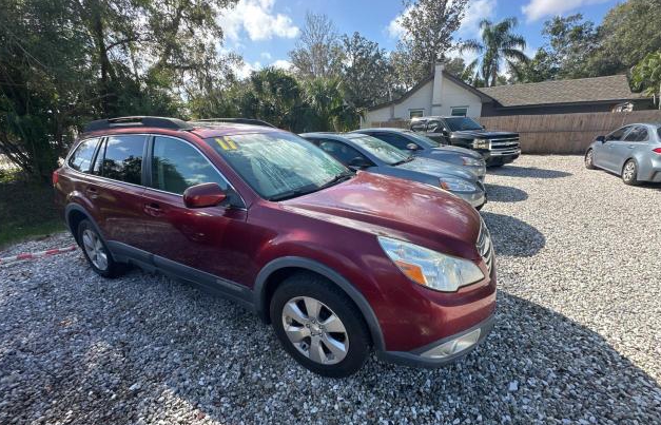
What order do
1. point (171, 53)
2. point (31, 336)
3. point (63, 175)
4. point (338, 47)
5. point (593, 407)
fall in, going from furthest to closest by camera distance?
point (338, 47)
point (171, 53)
point (63, 175)
point (31, 336)
point (593, 407)

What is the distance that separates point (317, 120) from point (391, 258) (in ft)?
46.1

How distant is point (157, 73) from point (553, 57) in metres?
42.7

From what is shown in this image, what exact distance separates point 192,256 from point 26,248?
479cm

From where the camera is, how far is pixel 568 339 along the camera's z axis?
8.01 feet

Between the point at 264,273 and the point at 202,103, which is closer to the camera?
the point at 264,273

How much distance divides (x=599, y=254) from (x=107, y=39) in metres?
12.8

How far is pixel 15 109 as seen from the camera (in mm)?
6556

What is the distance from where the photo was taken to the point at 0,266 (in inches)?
170

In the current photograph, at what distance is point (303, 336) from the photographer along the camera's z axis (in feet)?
7.00

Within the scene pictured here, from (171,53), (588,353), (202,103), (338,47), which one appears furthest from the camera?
(338,47)

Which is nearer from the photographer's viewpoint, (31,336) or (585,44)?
(31,336)

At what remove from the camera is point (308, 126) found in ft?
48.6

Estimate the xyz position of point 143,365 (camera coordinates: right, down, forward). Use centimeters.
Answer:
(-150, 123, 232)

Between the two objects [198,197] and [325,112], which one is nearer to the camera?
[198,197]

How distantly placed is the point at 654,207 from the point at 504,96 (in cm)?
1901

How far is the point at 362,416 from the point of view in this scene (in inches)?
73.7

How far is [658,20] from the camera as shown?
21555 mm

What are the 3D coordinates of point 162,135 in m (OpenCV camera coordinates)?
(-1.58, -0.72, 2.72)

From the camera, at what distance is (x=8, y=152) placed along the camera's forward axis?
23.6 feet

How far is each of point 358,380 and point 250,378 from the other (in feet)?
2.66

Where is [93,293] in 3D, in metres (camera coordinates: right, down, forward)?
(-2.78, 0.95, 3.38)

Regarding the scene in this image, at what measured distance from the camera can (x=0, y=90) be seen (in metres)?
6.35
